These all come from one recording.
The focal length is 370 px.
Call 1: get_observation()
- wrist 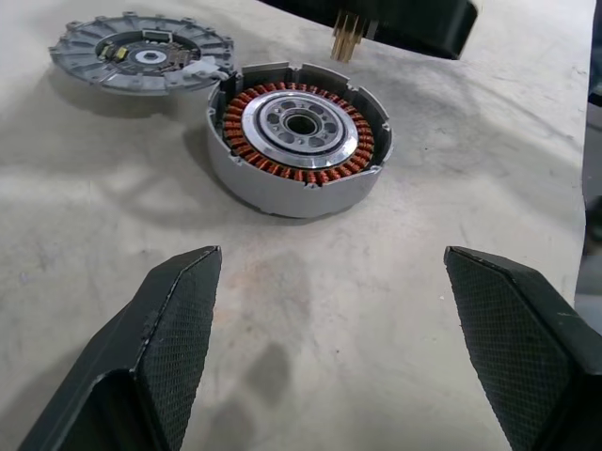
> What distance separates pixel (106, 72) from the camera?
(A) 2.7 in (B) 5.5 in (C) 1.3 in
B
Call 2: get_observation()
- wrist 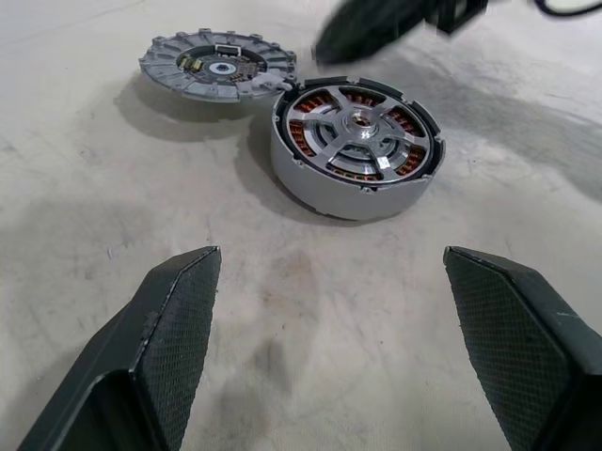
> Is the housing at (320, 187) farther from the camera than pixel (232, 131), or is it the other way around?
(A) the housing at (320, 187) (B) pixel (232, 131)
B
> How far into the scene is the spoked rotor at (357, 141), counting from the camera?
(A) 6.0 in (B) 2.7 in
A
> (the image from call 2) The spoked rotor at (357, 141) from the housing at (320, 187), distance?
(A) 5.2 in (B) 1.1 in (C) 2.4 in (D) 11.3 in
B
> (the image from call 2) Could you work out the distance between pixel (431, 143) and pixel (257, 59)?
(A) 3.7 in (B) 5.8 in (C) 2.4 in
A
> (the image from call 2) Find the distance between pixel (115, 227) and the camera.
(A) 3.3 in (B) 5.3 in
B
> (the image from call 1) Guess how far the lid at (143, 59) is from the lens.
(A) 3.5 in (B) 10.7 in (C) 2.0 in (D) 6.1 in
D
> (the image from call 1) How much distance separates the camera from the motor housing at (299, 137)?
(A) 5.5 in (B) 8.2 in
A
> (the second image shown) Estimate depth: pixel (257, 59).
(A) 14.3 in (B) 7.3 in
B
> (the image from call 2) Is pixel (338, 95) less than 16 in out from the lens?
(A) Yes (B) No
A
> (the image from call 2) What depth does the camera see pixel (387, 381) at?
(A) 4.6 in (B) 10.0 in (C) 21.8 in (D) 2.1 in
A
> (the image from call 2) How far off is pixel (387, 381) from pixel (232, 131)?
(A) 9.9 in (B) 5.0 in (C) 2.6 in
B
